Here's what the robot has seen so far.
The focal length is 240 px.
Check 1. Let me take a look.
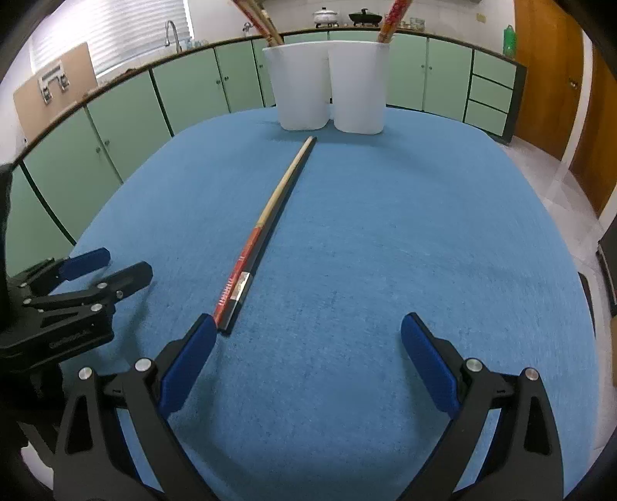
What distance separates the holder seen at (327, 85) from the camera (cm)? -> 23.5 cm
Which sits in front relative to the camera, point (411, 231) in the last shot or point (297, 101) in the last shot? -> point (411, 231) in the last shot
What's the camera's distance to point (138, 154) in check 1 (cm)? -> 99.0 cm
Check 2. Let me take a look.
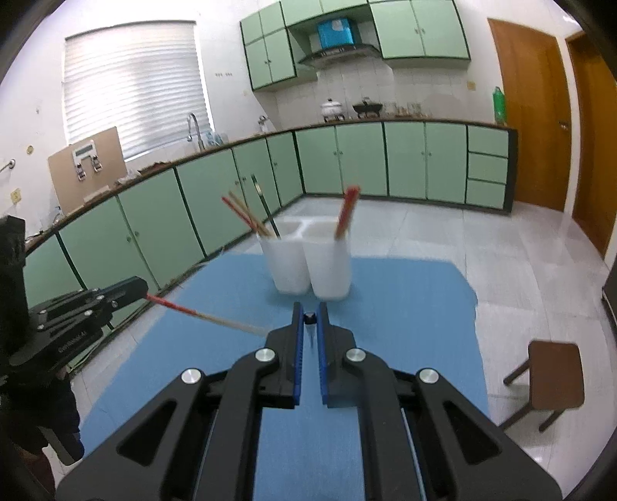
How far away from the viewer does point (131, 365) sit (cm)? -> 30.7 cm
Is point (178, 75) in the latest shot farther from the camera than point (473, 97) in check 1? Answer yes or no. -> yes
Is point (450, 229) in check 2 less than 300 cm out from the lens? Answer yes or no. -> yes
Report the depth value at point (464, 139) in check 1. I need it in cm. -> 25.9 cm
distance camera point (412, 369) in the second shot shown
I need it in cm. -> 25.9 cm
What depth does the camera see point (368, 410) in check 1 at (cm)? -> 9.2 cm
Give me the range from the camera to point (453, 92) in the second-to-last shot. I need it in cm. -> 126.5 cm
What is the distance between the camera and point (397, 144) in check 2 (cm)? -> 175.6 cm
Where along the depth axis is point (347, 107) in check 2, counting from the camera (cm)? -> 225.2 cm
